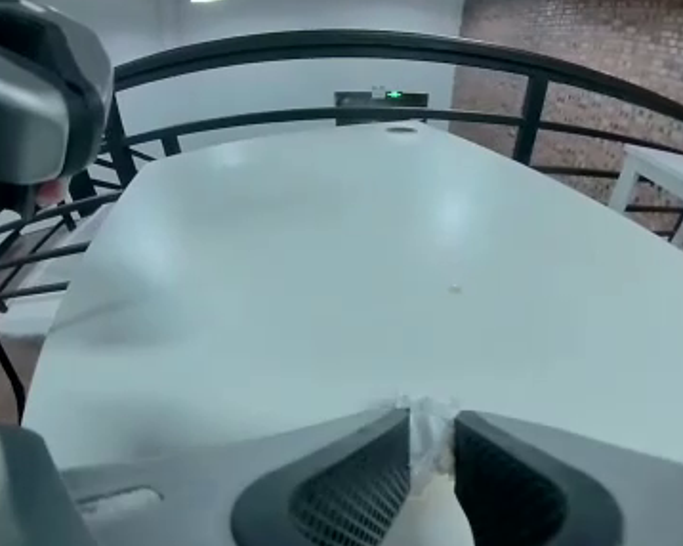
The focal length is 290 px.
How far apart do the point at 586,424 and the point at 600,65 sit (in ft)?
10.458

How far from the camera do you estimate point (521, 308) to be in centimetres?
16.7

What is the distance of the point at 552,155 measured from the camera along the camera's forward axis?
8.126 feet

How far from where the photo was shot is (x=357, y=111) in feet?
2.752

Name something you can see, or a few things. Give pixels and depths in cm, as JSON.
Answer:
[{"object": "small crinkled white tissue scrap", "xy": [430, 426], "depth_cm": 9.9}]

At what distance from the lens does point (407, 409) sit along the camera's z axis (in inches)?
4.11

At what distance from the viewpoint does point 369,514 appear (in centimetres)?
7.8

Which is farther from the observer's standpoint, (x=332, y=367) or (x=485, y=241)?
(x=485, y=241)

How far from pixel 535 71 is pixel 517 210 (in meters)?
0.828

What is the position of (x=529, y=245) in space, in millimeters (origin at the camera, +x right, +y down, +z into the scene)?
(166, -25, 221)

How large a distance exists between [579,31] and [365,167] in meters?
3.309

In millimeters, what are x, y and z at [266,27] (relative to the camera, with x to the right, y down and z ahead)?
(-1569, -4126, 4291)

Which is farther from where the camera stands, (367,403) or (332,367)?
(332,367)

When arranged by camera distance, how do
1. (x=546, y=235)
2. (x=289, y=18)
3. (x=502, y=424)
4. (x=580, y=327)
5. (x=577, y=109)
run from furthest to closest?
(x=289, y=18), (x=577, y=109), (x=546, y=235), (x=580, y=327), (x=502, y=424)

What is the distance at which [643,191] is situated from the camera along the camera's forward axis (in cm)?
139.9

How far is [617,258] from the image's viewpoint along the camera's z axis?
19.1cm

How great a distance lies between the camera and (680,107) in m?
0.610

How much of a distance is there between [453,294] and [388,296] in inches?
1.76
